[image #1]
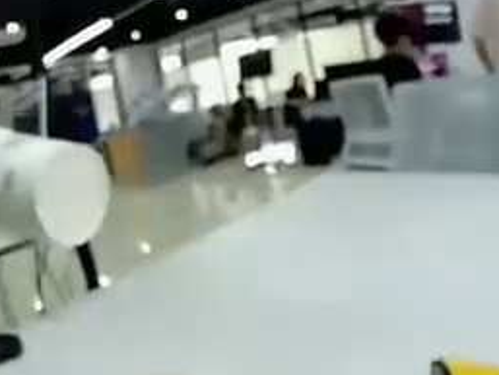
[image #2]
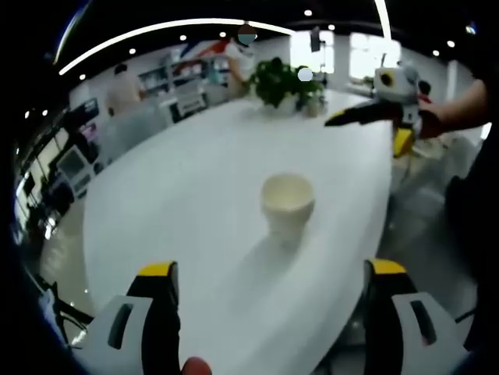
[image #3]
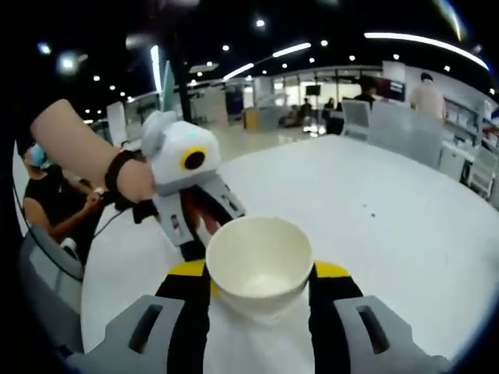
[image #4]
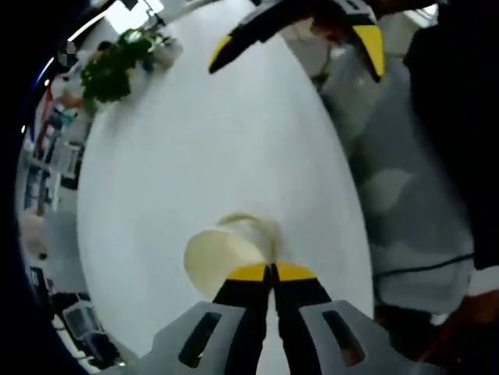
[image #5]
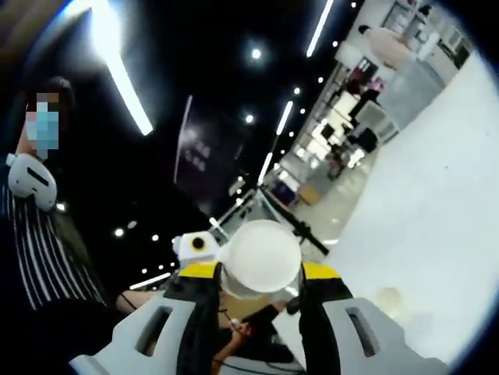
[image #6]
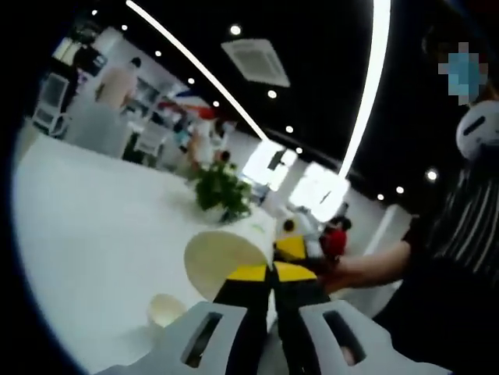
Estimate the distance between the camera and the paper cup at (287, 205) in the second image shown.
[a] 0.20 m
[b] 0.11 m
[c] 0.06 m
[a]
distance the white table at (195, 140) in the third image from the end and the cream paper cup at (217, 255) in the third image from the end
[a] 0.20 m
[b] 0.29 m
[b]
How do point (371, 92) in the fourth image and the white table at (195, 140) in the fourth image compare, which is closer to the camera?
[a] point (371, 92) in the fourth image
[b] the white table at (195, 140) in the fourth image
[a]
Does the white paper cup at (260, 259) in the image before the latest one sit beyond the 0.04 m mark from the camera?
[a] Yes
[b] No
[a]
